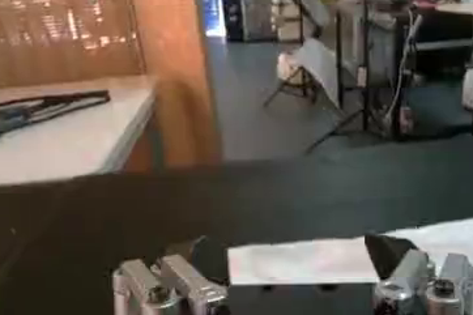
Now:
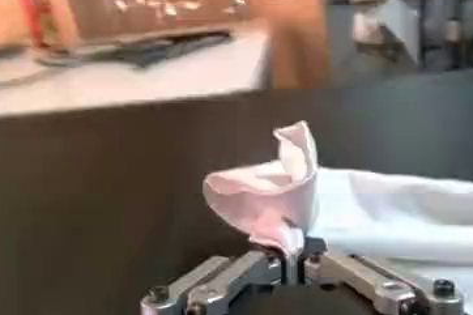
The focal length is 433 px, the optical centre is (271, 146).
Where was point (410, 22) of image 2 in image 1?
[328, 64]
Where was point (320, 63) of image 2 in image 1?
[209, 123]
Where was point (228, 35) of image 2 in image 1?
[107, 97]
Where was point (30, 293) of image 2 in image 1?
out of view
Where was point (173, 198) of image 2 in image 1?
out of view
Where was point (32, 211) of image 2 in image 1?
out of view
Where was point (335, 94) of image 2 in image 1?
[178, 184]
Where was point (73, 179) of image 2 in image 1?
out of view
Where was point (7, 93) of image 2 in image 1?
out of view
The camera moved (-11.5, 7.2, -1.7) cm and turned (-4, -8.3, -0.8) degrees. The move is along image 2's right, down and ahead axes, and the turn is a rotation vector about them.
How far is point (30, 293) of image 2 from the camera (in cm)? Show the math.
Same point in image 1: out of view, so can't triangulate
Depth by eye ≈ 27.1 cm
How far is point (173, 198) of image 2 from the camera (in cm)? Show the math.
Same point in image 1: out of view, so can't triangulate
Depth by eye ≈ 35.6 cm
